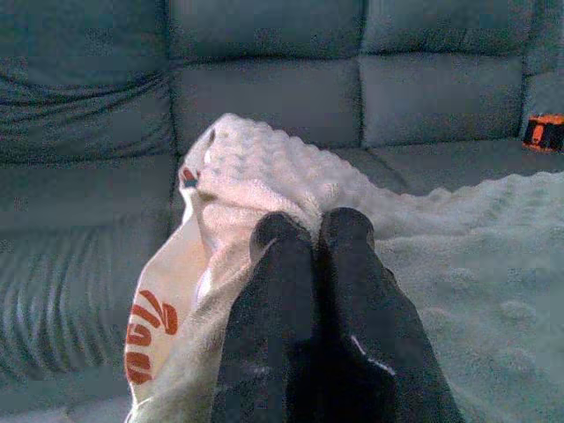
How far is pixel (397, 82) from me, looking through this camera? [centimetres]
roughly 104.1cm
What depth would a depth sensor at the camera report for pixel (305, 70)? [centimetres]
roughly 99.8cm
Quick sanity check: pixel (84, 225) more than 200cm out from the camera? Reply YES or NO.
NO
